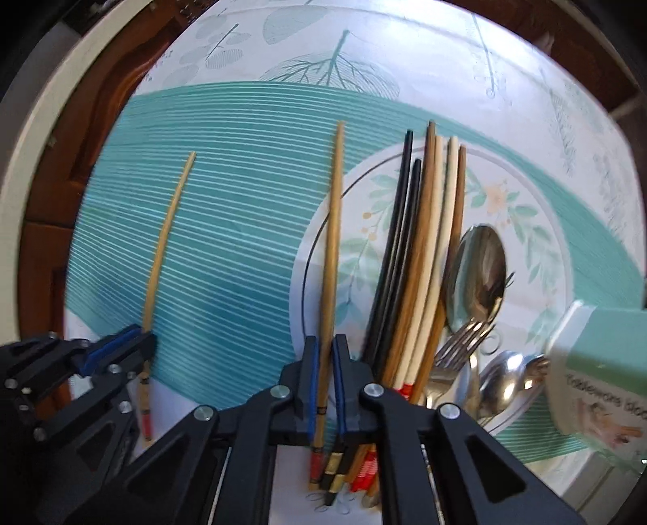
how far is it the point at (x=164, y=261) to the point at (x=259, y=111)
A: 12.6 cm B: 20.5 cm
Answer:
A
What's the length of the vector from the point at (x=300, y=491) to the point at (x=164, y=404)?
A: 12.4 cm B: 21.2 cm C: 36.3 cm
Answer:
A
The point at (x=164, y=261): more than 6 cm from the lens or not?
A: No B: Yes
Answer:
B
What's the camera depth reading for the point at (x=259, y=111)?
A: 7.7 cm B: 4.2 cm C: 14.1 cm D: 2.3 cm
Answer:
C
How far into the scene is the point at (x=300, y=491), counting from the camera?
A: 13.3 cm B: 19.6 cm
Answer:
A
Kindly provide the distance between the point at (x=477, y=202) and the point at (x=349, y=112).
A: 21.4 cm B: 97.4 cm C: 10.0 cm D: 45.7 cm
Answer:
C
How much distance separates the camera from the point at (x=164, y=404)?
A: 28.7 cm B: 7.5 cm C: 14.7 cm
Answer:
C
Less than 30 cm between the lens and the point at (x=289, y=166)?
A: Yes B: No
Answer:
A
